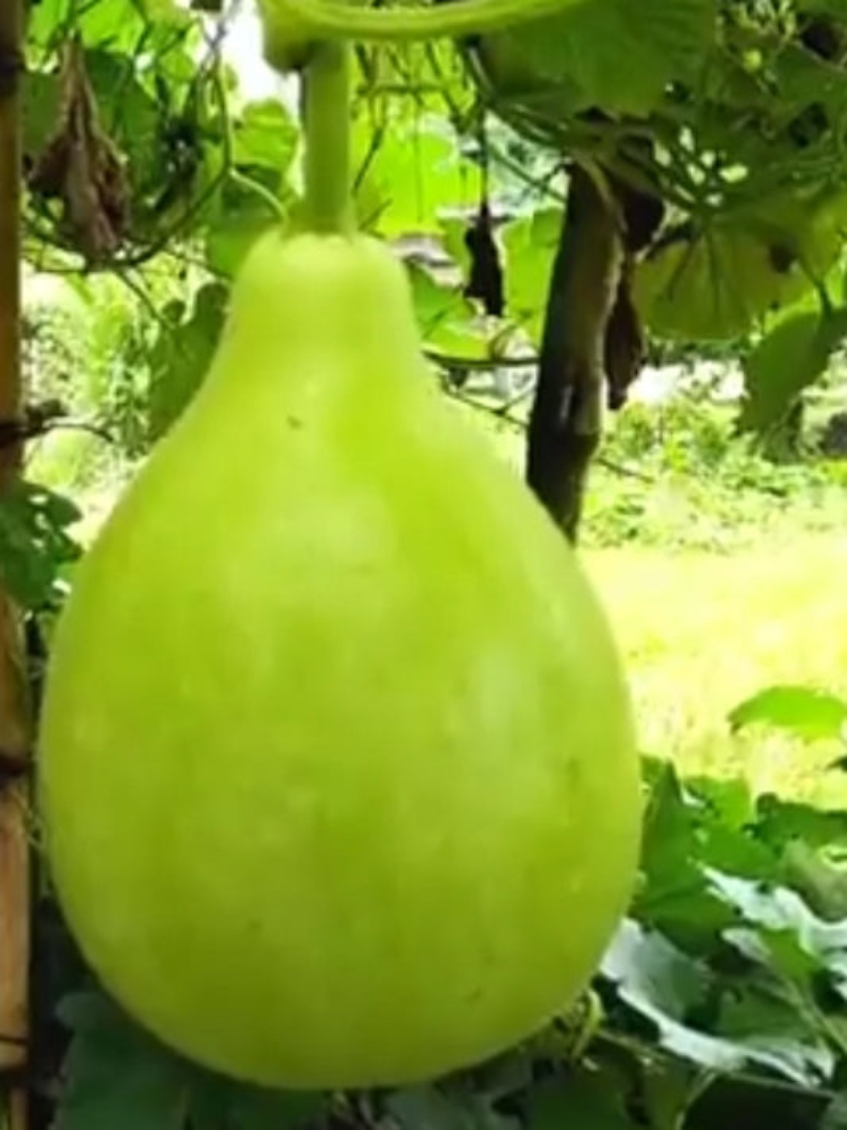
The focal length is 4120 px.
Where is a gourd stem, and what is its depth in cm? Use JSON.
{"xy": [328, 139], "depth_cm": 133.9}
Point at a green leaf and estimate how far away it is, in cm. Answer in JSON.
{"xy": [687, 1000], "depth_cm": 189.6}
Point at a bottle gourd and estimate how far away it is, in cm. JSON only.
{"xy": [332, 714], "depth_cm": 132.3}
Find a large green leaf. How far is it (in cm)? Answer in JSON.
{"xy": [183, 356], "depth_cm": 225.5}
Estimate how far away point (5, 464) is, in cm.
175.2
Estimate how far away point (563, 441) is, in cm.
196.6
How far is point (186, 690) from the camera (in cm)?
133.1
